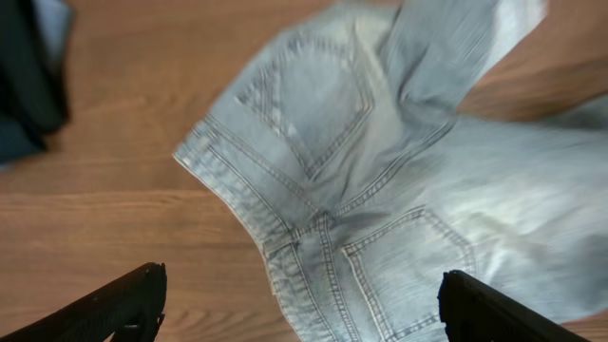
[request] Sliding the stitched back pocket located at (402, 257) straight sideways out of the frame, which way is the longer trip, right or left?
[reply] left
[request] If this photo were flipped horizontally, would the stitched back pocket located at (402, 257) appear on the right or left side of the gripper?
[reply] left
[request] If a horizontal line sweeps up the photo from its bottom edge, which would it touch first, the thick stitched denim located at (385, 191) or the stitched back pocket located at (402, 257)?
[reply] the stitched back pocket
